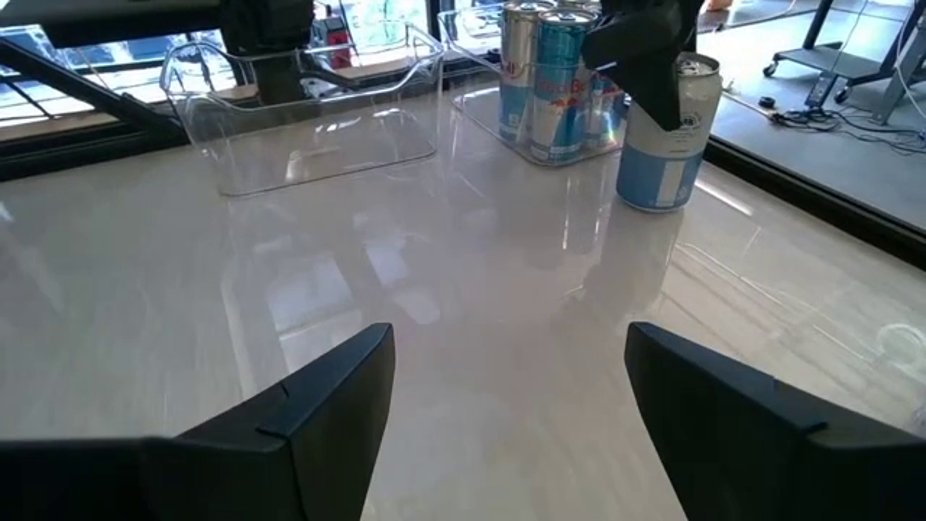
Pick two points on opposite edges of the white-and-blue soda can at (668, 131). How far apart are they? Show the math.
Physical size: about 6.6 cm
Edges: (627, 119), (707, 143)
Apparent size = sqrt((707 - 627)^2 + (143 - 119)^2) = 84 px
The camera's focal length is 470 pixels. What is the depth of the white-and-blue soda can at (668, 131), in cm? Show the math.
Depth = focal length * physical size / apparent size = 470 * 6.6 / 84 = 36.9 cm
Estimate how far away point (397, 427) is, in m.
0.264
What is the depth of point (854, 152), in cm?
245.5
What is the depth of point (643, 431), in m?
0.260
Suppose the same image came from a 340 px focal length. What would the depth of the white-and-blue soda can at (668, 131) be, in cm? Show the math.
Depth = focal length * physical size / apparent size = 340 * 6.6 / 84 = 26.7 cm
